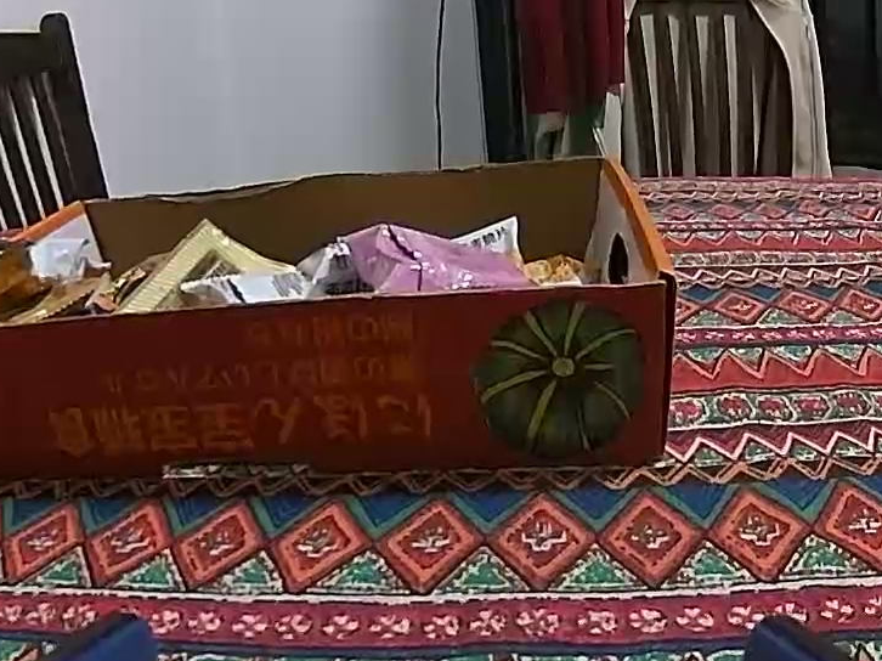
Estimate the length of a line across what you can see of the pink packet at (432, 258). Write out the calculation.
Actual size ~ 7.3 cm
Endpoints: (350, 258), (512, 258)
Apparent size = 512 - 350 = 162 px
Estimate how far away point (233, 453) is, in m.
0.337
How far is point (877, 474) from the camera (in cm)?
30.4
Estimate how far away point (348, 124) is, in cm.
200.0
